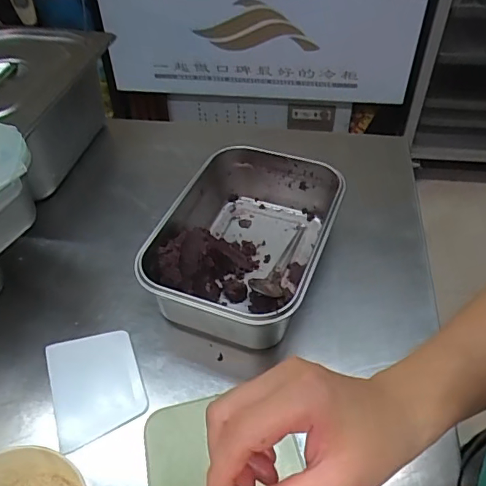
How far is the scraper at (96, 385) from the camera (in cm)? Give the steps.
Edge pixels: (66, 340), (88, 444)
Actual size ≈ 11.8 cm
Size in the image = sqrt((88 - 66)^2 + (444 - 340)^2) = 106 px
Focal length ≈ 480 px
Depth = focal length * actual size / size in the image = 480 * 11.8 / 106 = 53.4 cm
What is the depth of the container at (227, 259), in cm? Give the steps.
Edge pixels: (271, 150), (199, 331)
Actual size ≈ 25.4 cm
Size in the image = sqrt((271 - 199)^2 + (331 - 150)^2) = 195 px
Depth = focal length * actual size / size in the image = 480 * 25.4 / 195 = 62.5 cm
